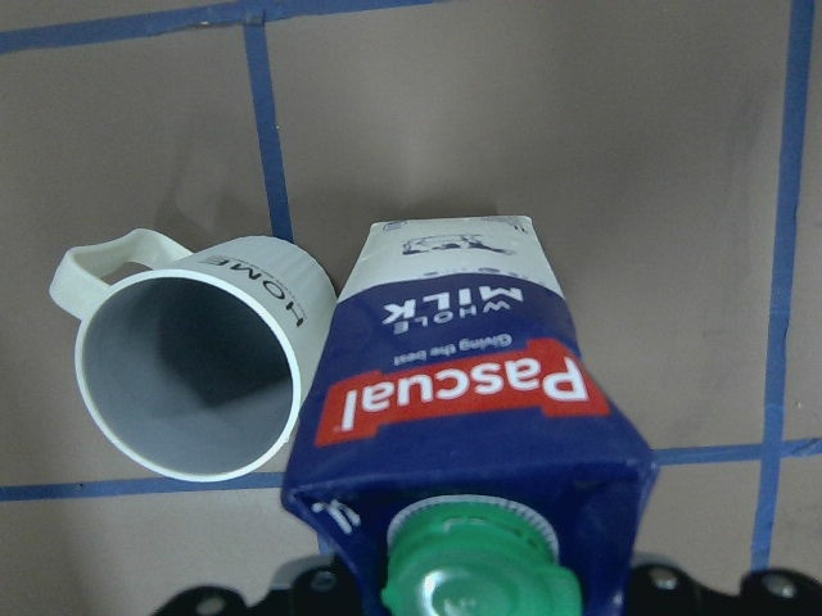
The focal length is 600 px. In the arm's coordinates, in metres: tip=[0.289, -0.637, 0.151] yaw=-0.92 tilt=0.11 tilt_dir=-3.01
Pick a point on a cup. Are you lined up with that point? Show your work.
Cup: at (198, 349)
Spot straight below the gripper: (453, 358)
Offset right in the picture ~ -0.125 m
Offset up in the picture ~ 0.012 m
Picture right, in the arm's axes = (cos(yaw), sin(yaw)) = (cos(-0.92), sin(-0.92)) = (0.606, -0.796)
Picture up, in the arm's axes = (-sin(yaw), cos(yaw)) = (0.796, 0.606)
Move = offset right * picture right + offset up * picture up = -0.125 * (0.606, -0.796) + 0.012 * (0.796, 0.606) = (-0.066, 0.107) m
Goal = tip + move = (0.289, -0.637) + (-0.066, 0.107) = (0.223, -0.530) m
Length of the move = sqrt((-0.066)**2 + 0.107**2) = 0.126 m
Lined up (within 0.02 m)? 0.126 >= 0.02, so no
